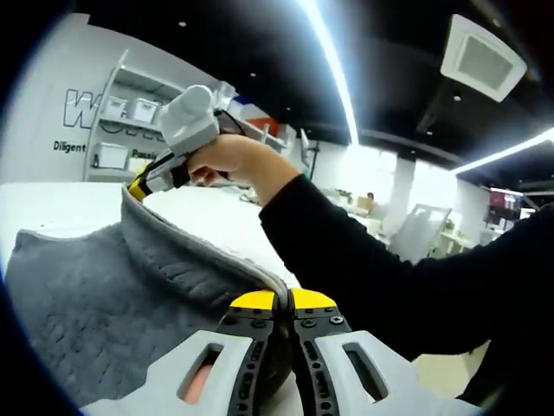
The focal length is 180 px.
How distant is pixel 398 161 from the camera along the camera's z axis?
175.55 inches

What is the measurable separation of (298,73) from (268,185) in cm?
332.6

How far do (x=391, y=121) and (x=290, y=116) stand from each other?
8.726 feet

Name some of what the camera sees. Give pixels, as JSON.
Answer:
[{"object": "grey towel", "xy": [112, 295]}]

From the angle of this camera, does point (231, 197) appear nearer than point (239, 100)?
Yes

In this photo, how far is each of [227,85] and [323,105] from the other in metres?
2.194

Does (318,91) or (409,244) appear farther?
(318,91)

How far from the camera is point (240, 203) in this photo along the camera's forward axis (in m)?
0.941

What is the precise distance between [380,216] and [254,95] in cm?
460.8

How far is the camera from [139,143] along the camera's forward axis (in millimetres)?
1946

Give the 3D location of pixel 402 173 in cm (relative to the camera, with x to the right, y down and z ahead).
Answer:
(355.0, -98.1, 439.0)

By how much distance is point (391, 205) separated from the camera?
4.569m

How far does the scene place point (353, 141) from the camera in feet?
16.405

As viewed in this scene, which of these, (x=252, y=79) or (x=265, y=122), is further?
(x=265, y=122)

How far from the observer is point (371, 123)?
3863mm

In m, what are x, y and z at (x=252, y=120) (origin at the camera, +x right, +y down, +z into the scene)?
(-0.685, -2.148, 4.167)

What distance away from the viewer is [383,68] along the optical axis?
5.937 feet

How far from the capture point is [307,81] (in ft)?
9.137
